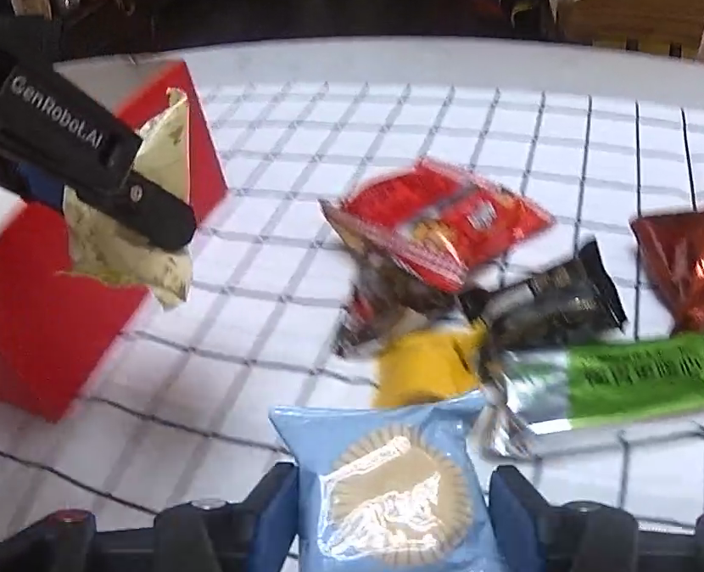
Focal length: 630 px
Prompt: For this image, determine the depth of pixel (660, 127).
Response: 43.3 cm, roughly.

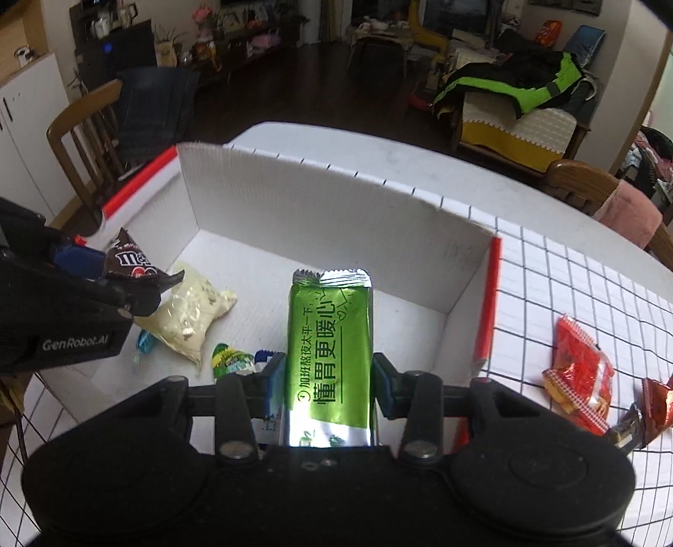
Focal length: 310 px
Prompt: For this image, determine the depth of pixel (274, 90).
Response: 221.5 cm, roughly.

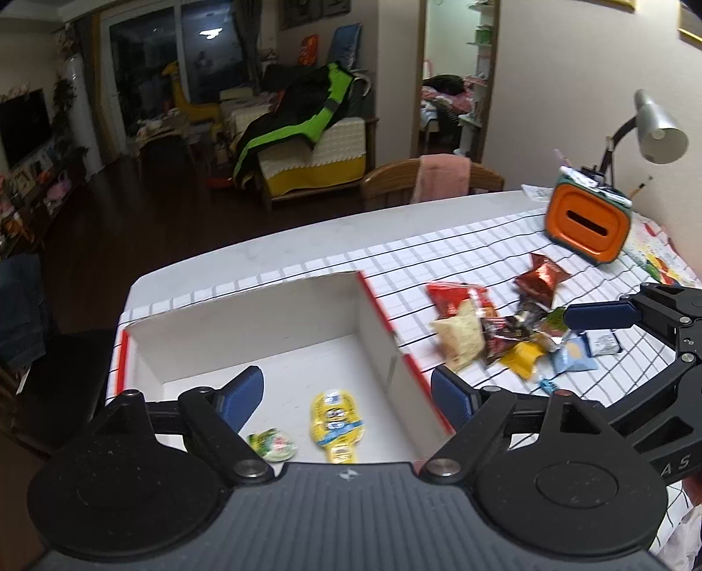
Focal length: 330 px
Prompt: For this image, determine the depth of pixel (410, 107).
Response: 202.4 cm, roughly.

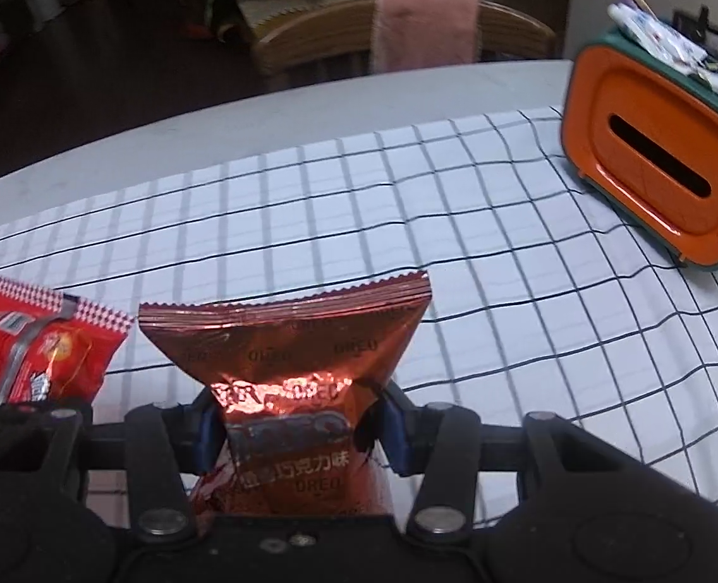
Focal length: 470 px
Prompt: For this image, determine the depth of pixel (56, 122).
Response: 190.9 cm, roughly.

